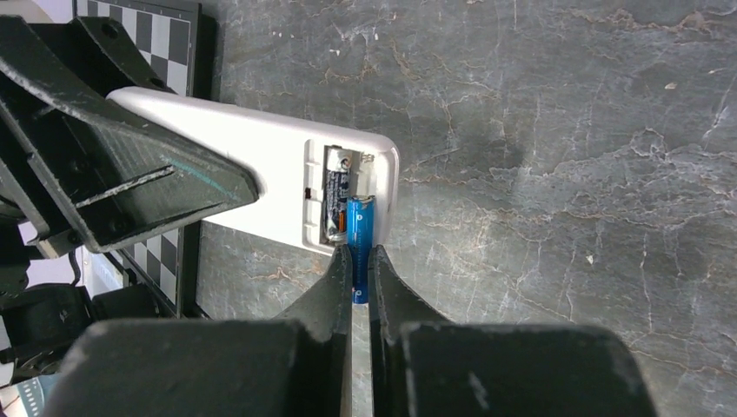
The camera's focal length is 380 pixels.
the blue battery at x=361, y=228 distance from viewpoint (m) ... 0.138
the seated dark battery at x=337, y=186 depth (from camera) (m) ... 0.145
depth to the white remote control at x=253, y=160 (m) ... 0.149
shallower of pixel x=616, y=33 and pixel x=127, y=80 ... pixel x=616, y=33
